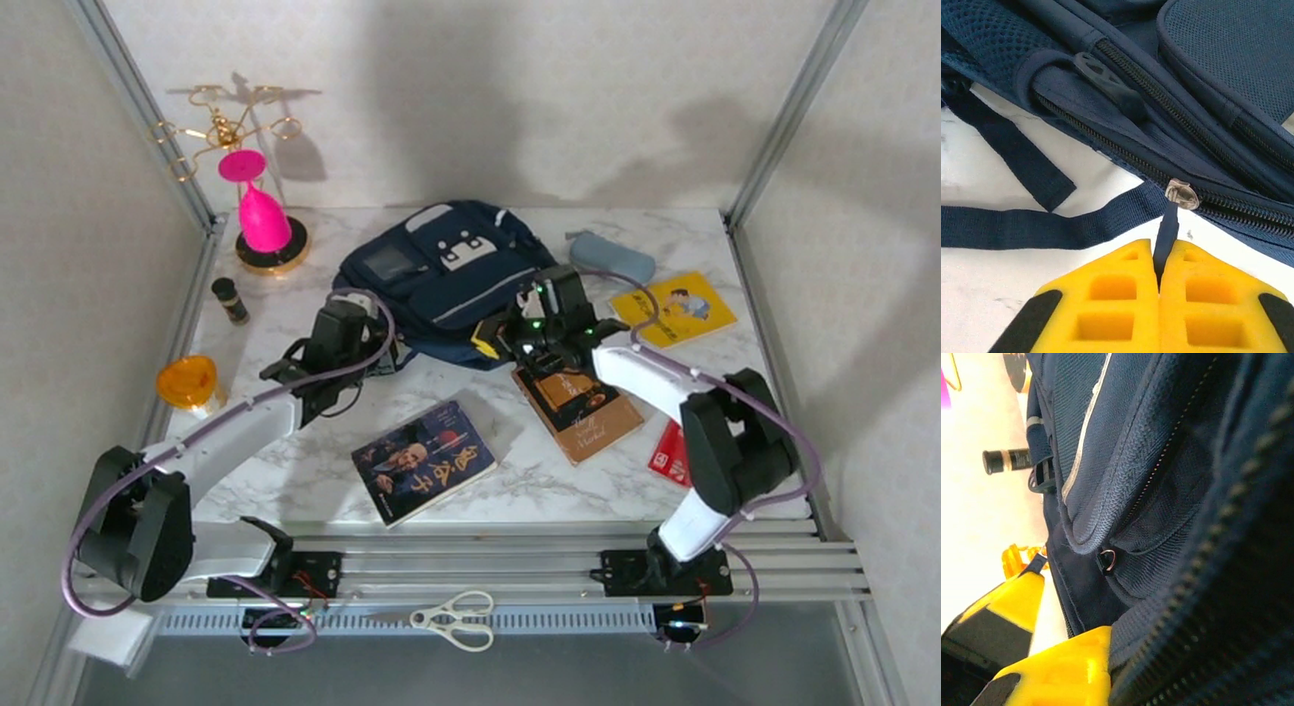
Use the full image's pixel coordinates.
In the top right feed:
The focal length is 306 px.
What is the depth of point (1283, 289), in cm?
26.1
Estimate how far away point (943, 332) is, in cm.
17.0
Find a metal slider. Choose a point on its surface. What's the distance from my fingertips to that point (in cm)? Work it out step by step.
Where the fingertips would meet: pixel (1159, 259), depth ~ 9.5 cm
Metal slider: pixel (1181, 193), depth ~ 11.0 cm
Ahead = object depth - fingertip depth = 11.0 - 9.5 = 1.5 cm
Right of the fingertips ~ 0.8 cm
Down from the fingertips ~ -1.9 cm
Distance = sqrt(ahead**2 + right**2 + down**2) = sqrt(1.5**2 + 0.8**2 + (-1.9)**2) = 2.5 cm
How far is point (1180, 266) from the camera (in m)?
0.075
